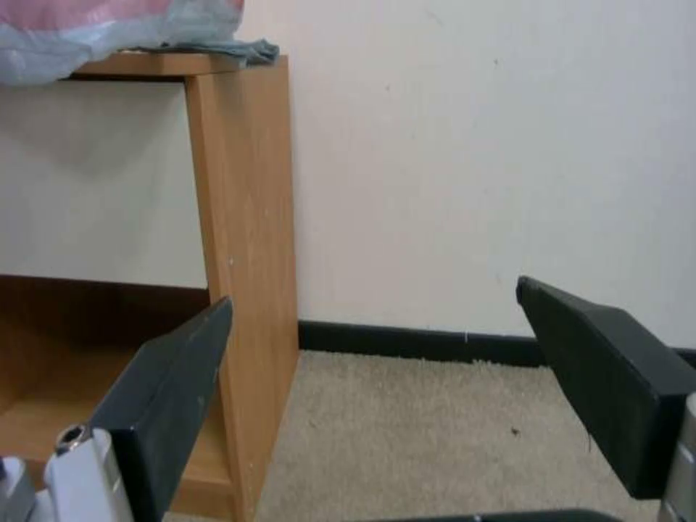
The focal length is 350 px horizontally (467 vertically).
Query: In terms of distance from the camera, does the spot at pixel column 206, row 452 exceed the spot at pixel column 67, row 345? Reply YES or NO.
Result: NO.
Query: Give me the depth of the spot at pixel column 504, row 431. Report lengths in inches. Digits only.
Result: 25.2
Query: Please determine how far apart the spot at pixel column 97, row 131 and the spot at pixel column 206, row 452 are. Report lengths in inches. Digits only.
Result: 13.4
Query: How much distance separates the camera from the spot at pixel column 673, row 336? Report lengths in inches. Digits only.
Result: 28.9
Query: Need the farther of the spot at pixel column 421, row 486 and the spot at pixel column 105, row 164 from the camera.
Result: spot at pixel column 421, row 486
